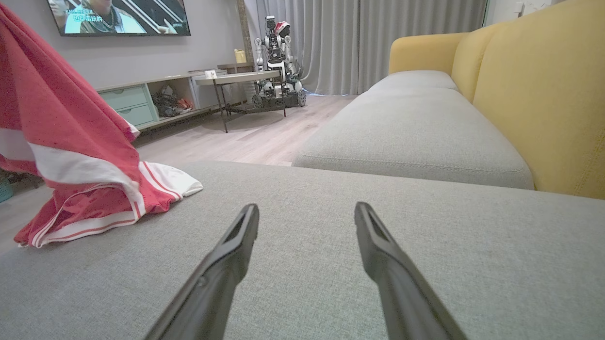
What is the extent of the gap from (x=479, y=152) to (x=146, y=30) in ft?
8.423

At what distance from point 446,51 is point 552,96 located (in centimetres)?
188.5

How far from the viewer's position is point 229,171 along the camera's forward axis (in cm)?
46.0

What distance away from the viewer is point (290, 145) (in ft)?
5.449

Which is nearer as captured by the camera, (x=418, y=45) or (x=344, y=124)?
(x=344, y=124)

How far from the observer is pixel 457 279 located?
0.645 ft

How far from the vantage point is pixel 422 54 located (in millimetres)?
2112

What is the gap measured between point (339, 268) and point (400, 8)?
3353 millimetres

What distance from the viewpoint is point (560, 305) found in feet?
0.548

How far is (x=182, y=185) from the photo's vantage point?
396 mm

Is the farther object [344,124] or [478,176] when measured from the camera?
[344,124]

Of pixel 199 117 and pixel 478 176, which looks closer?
pixel 478 176

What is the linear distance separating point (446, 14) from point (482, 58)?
1.911 metres

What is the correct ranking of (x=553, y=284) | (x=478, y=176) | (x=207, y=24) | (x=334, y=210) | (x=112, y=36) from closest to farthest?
(x=553, y=284) < (x=334, y=210) < (x=478, y=176) < (x=112, y=36) < (x=207, y=24)

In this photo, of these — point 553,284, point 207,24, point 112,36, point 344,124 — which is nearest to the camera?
point 553,284

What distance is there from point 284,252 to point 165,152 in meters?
1.869

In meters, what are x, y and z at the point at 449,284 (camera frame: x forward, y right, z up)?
(0.193, 0.119, -0.094)

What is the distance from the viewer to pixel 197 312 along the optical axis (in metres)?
0.061

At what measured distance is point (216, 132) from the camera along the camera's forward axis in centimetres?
216.5

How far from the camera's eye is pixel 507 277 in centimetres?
19.4

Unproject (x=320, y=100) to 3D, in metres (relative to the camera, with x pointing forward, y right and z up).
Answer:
(3.120, 0.236, 0.903)

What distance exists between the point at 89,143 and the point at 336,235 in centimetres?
32.2

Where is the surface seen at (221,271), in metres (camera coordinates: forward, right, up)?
(0.073, -0.025, -0.031)
